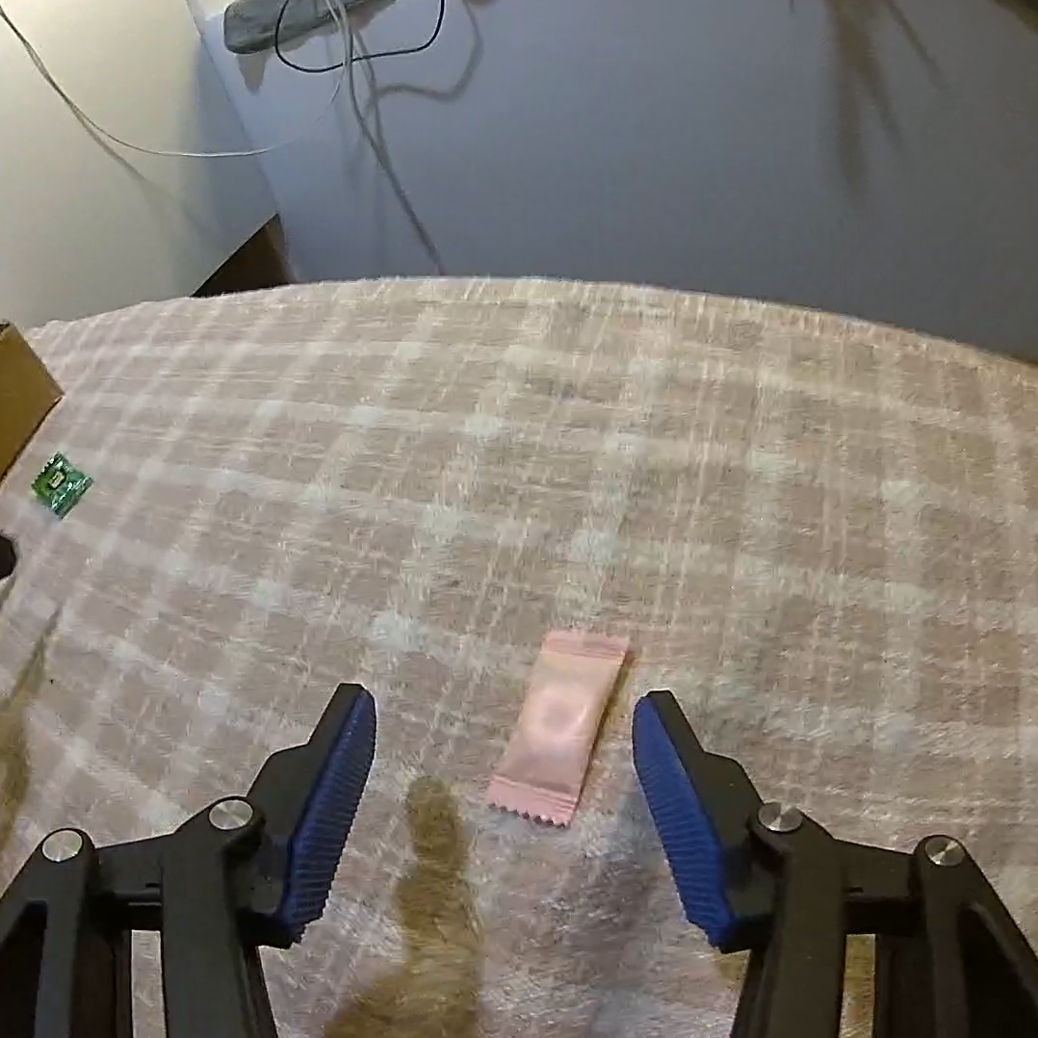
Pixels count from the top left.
From this vantage point, how far off is the pink candy packet at (539, 774)? Tell me briefly. Answer: I'd say 13.3 cm.
The pink candy packet at (539, 774) — how wide is it in reality? Tell me briefly. Answer: About 2.0 cm.
What is the depth value of the green packet at (58, 487)? Tell me briefly. Answer: 23.4 cm.
